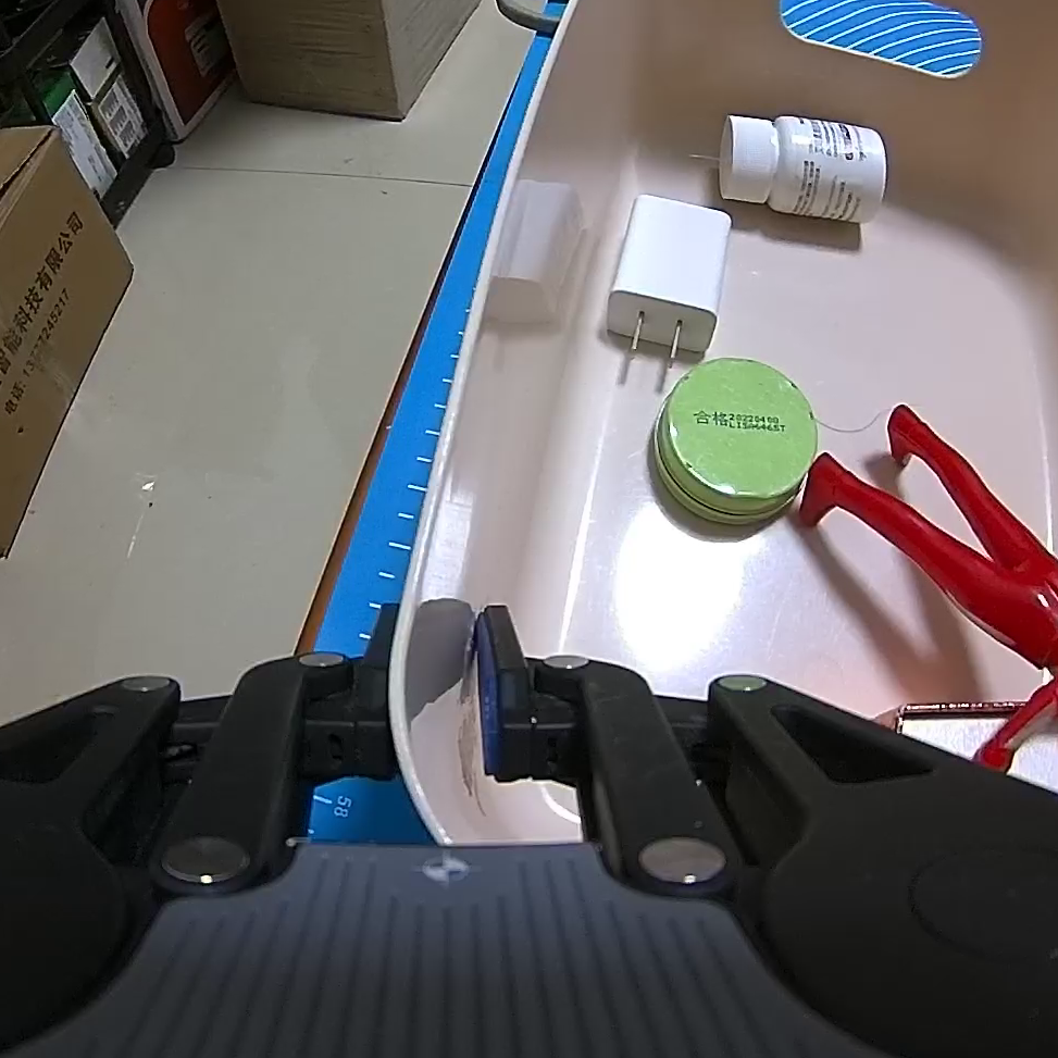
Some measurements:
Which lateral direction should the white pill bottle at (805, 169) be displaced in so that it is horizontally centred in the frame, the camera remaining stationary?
Left
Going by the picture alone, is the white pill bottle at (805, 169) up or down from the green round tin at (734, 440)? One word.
Up
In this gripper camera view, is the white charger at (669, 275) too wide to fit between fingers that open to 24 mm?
Yes
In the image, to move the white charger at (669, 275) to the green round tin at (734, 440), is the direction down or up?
Down
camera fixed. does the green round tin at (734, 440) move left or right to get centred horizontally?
Left
